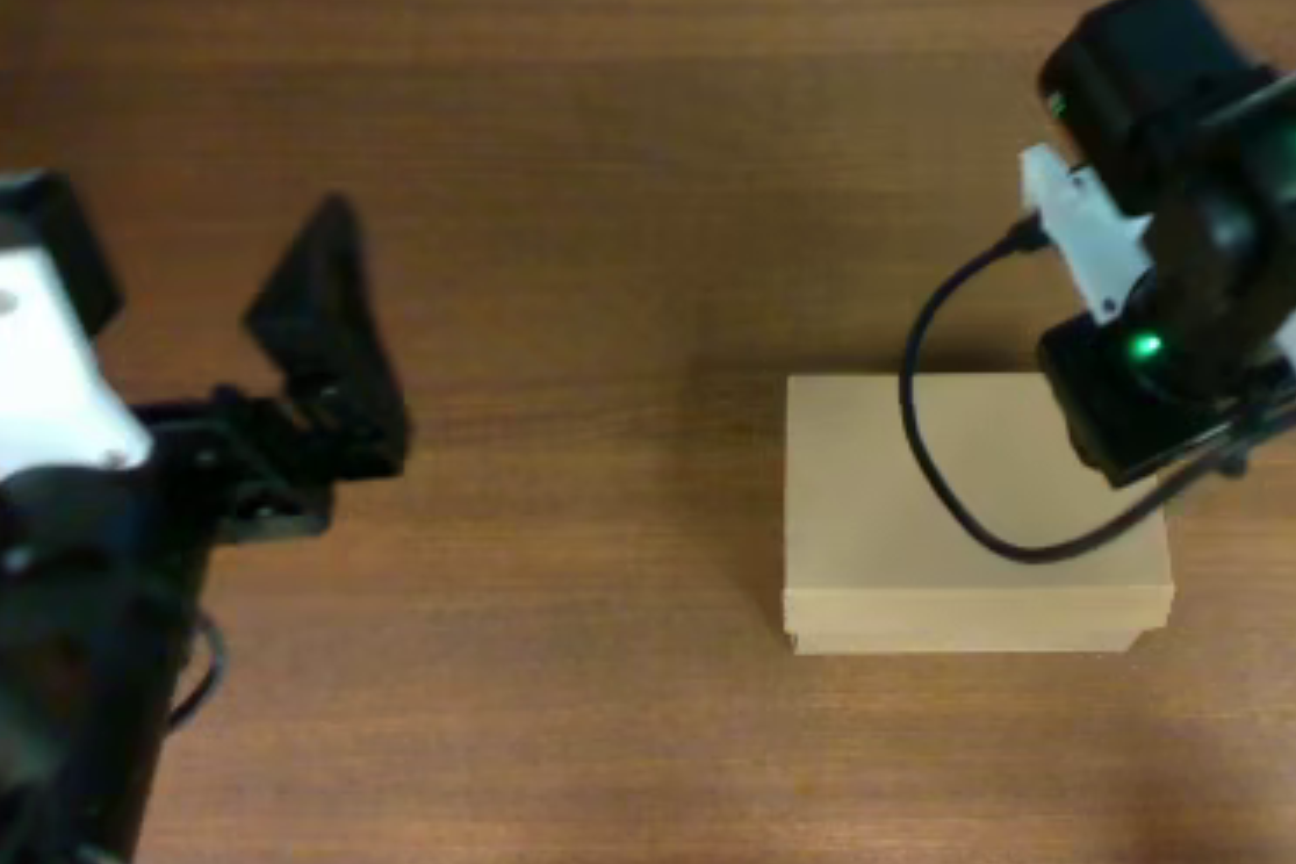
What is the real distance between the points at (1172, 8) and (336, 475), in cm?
30.6
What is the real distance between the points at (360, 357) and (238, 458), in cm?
5.9
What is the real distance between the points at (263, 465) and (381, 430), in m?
0.036
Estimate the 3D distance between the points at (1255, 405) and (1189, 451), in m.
0.031
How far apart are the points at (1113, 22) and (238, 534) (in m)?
0.320
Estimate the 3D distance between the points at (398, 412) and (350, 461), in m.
0.021
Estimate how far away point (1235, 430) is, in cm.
61.6
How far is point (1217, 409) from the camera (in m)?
0.594
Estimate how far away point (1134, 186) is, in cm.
54.1
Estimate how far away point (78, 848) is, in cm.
39.6
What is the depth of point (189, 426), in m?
0.433
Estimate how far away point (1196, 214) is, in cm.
45.9
